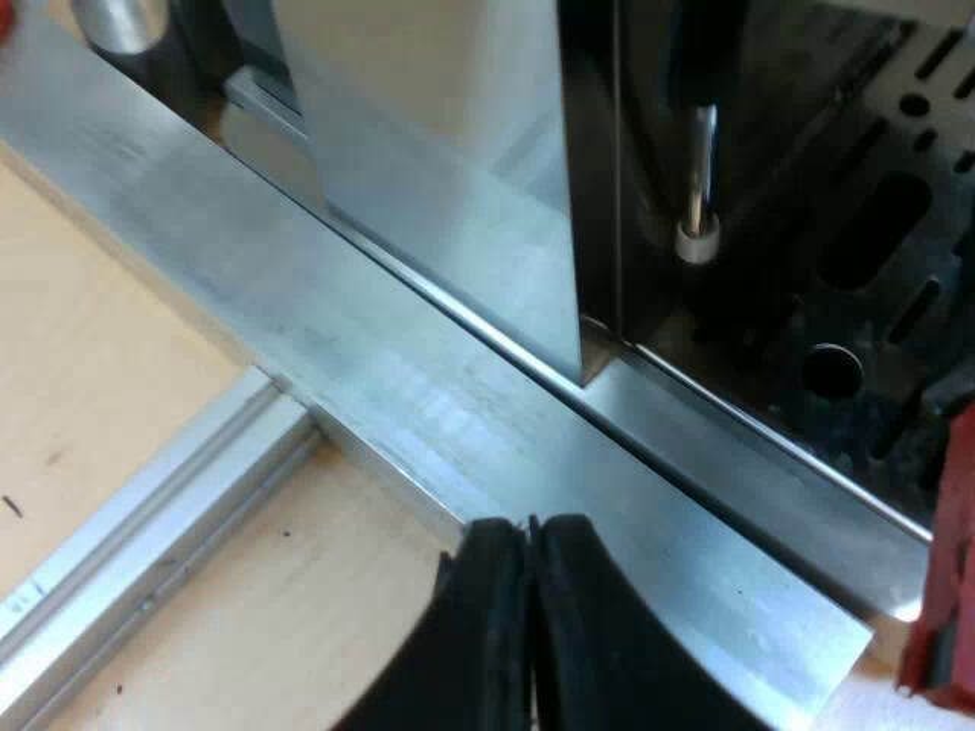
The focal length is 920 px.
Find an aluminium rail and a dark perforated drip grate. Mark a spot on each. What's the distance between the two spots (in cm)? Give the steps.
Aluminium rail: pixel (153, 527), depth ≈ 30.7 cm
Dark perforated drip grate: pixel (869, 274), depth ≈ 30.3 cm
Gap across the image ≈ 24.9 cm
Depth gap = 30.7 − 30.3 = 0.4 cm
Straight-line distance = √(gap across the image² + depth gap²) = √(24.9² + 0.4²) = 24.9 cm
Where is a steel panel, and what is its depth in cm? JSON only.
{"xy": [459, 166], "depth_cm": 24.5}
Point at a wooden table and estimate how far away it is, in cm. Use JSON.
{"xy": [105, 351], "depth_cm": 36.5}
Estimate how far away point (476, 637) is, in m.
0.09
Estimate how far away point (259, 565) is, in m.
0.33
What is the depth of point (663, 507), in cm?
27.8
